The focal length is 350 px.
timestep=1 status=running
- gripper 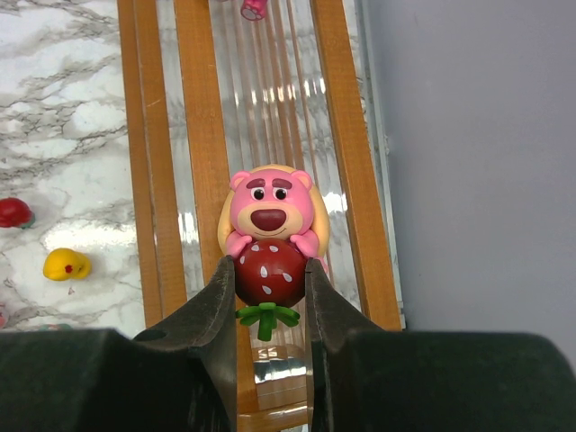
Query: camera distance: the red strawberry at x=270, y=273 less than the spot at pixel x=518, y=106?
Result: yes
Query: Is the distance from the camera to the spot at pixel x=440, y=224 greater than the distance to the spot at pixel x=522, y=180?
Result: yes
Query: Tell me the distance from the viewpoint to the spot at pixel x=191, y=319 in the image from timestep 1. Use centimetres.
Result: 8.3 cm
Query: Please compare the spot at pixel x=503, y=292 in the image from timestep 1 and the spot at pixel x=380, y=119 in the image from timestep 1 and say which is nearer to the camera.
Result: the spot at pixel x=503, y=292 in the image from timestep 1
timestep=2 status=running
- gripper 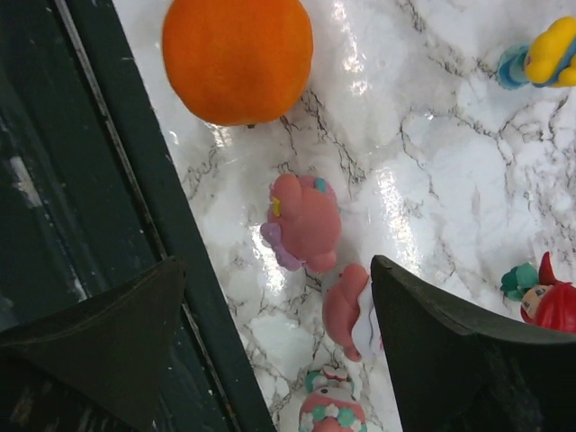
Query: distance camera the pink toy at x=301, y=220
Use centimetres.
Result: 18.4 cm
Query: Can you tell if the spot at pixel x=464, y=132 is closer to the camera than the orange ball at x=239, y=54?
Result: no
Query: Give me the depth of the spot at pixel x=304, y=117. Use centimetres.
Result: 22.3 cm
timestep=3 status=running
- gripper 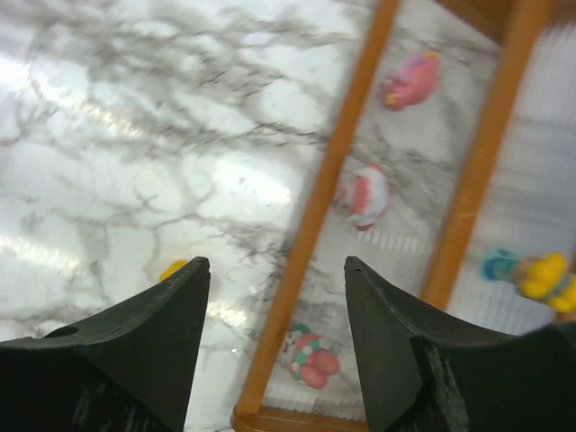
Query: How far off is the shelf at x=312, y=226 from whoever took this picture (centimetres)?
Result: 33.6 cm
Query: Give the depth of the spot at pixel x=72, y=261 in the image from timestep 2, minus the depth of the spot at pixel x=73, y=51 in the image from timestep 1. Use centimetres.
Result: -21.6 cm
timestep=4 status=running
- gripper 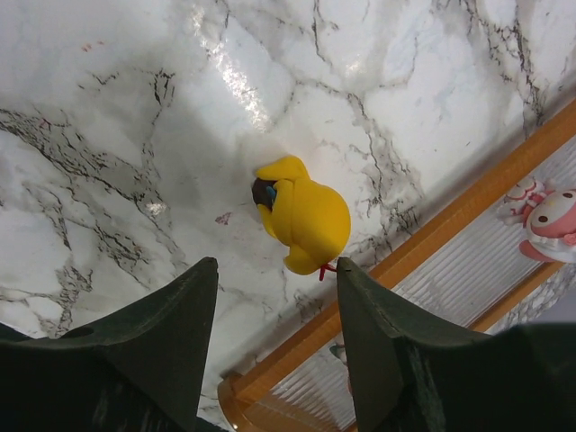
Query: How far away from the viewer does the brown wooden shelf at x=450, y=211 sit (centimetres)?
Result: 22.4 cm
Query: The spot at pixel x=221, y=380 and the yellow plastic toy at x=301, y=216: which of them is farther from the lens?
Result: the spot at pixel x=221, y=380
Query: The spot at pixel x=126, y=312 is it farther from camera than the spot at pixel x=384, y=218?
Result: no
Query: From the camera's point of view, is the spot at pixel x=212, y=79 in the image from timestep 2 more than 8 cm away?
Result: yes
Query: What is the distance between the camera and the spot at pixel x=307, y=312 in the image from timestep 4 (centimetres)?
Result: 24.8 cm
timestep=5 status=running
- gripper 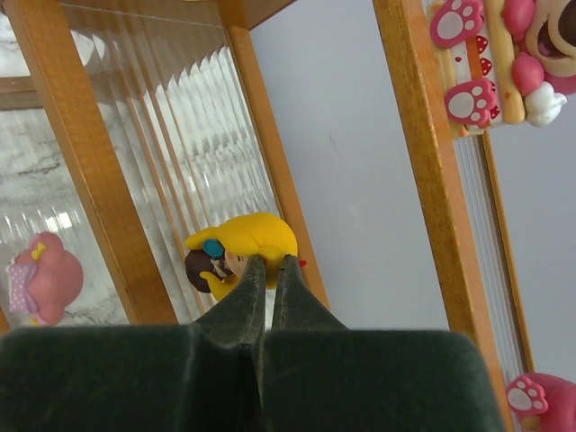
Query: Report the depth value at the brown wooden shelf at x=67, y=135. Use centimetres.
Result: 15.1 cm
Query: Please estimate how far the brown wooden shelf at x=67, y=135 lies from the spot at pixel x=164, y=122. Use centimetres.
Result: 22.0 cm
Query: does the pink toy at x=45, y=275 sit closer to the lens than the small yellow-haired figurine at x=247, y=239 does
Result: no
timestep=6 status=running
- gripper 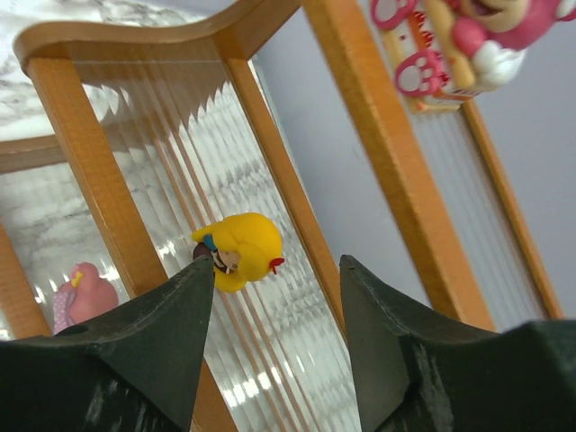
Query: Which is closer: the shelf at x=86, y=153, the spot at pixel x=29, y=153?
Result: the shelf at x=86, y=153
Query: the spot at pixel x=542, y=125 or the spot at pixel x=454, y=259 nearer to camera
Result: the spot at pixel x=454, y=259
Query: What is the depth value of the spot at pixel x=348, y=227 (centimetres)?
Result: 52.2 cm
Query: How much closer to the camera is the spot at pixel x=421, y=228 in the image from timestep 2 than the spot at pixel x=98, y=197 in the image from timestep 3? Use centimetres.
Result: 6.3 cm
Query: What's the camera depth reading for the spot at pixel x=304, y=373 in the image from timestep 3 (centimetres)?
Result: 29.0 cm
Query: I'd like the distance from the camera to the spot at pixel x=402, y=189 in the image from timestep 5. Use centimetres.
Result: 44.4 cm
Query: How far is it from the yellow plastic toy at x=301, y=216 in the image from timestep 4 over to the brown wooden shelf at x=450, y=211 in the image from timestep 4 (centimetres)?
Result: 12.8 cm
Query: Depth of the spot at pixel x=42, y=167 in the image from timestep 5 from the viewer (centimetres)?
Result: 27.8 cm
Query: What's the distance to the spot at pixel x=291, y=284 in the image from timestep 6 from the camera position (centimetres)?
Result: 44.8 cm
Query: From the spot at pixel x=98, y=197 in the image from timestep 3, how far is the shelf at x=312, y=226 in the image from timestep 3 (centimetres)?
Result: 19.0 cm
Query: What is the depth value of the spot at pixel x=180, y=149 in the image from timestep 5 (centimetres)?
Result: 37.4 cm
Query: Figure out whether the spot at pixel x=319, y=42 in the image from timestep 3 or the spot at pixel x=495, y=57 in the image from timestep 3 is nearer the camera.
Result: the spot at pixel x=319, y=42 in the image from timestep 3
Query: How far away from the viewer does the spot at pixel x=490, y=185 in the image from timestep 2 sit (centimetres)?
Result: 22.6 cm
